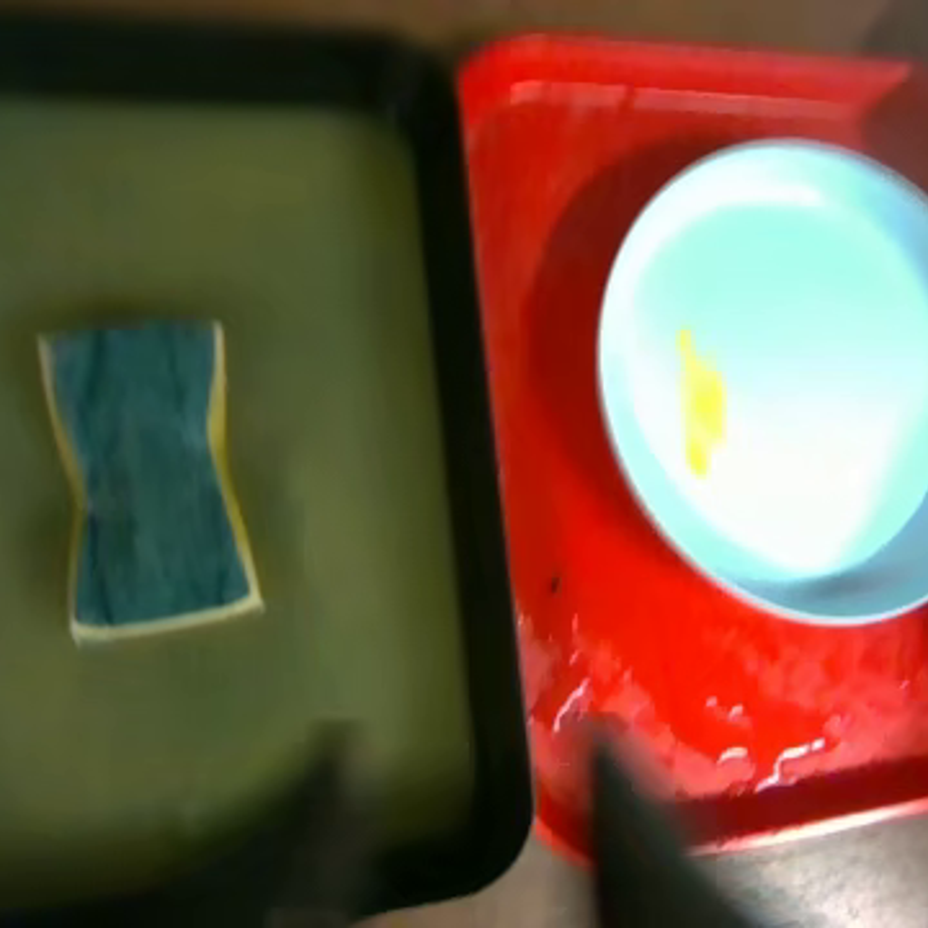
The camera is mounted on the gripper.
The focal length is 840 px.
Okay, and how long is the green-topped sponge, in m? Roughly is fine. 0.09 m
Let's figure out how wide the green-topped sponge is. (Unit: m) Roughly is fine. 0.04 m
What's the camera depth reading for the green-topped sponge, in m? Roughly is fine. 0.25 m
